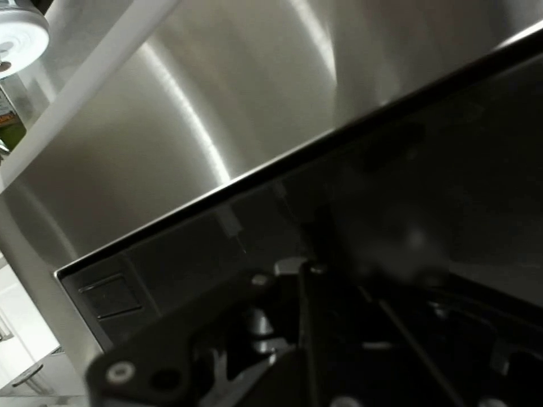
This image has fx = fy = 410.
The spot at pixel (96, 119) lies at roughly 0.218 meters from the camera.
Going straight from the spot at pixel (84, 45) to the spot at pixel (388, 109) covers 1.165 meters.
Comparing the spot at pixel (118, 258) and the spot at pixel (388, 109), the more distant object is the spot at pixel (118, 258).
In terms of distance to the camera, between the spot at pixel (317, 312) and the spot at pixel (84, 45) the larger belongs to the spot at pixel (84, 45).
Of the spot at pixel (113, 383) and the spot at pixel (113, 241), nearest the camera position is the spot at pixel (113, 383).
In the real scene, the spot at pixel (113, 383) and the spot at pixel (113, 241) are separated by 0.190 meters, point to point.
